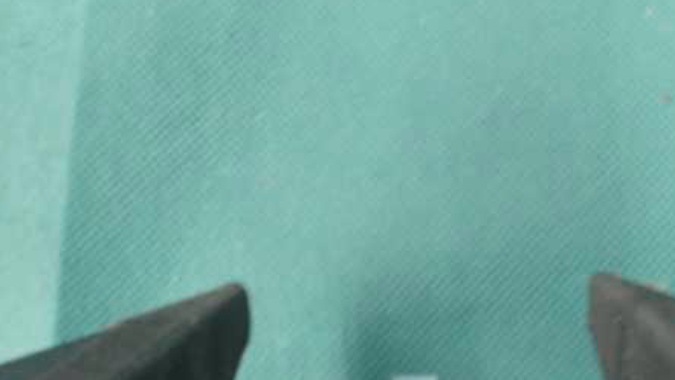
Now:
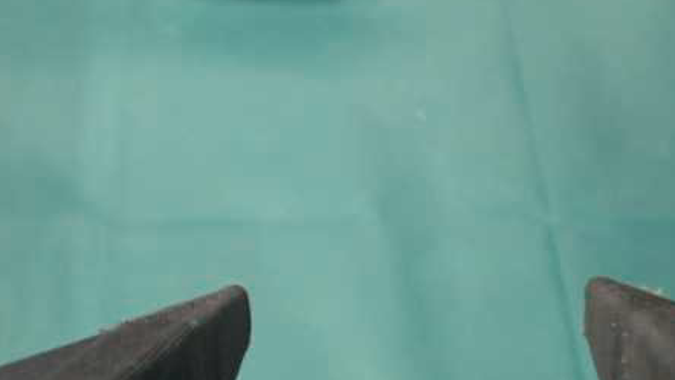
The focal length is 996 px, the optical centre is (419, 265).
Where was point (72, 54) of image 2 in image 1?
out of view
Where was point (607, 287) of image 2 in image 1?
on the gripper
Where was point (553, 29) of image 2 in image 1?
out of view
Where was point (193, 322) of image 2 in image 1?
on the gripper
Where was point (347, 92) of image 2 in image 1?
out of view
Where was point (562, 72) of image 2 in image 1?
out of view
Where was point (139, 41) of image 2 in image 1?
out of view
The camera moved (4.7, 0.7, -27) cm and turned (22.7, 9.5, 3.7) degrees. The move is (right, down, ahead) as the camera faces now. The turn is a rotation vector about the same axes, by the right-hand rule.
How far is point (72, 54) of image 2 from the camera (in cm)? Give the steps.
Same point in image 1: out of view, so can't triangulate
Depth: about 56.3 cm
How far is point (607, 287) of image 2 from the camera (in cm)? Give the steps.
Same point in image 1: it moves with the camera, so can't triangulate
Depth: about 14.5 cm
